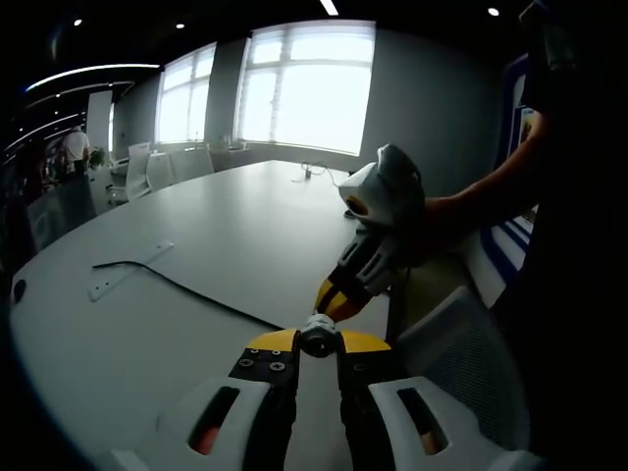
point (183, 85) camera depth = 2541 millimetres
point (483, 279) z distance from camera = 1543 millimetres
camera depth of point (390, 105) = 1764 millimetres
